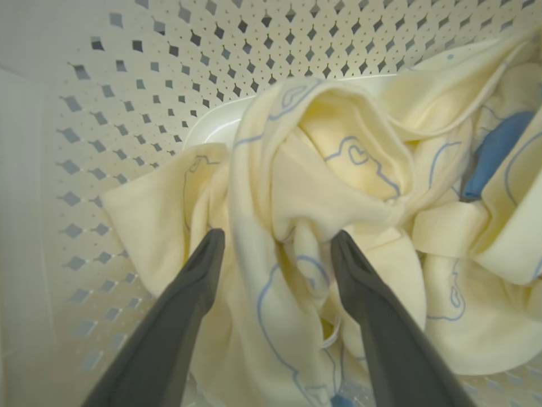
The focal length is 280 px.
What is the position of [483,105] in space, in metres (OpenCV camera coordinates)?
(0.105, -0.048, 0.130)

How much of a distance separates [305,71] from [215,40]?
0.188ft

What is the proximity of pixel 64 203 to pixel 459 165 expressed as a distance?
0.581 ft

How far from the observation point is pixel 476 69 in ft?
0.414

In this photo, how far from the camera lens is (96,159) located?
0.404 ft

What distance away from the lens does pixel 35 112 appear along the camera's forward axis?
0.097m

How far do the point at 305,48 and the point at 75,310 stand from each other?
0.544 feet

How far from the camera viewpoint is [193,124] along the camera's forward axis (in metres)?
0.180

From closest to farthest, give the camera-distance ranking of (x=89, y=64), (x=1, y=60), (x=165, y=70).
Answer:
(x=1, y=60) → (x=89, y=64) → (x=165, y=70)

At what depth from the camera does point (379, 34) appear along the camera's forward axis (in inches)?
5.52

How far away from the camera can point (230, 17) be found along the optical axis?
12.4cm

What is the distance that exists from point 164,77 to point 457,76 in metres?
0.145

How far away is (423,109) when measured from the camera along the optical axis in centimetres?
13.5

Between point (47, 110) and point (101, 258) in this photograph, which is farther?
point (101, 258)

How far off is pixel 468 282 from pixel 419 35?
0.126 metres

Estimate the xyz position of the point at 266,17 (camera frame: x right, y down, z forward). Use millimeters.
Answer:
(-2, -87, 127)

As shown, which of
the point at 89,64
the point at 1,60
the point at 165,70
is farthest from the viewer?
the point at 165,70

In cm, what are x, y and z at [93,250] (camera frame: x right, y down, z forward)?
(-7.9, 2.1, 12.5)

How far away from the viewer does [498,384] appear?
133 millimetres

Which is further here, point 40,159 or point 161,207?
point 161,207

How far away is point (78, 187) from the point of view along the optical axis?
11.7 centimetres
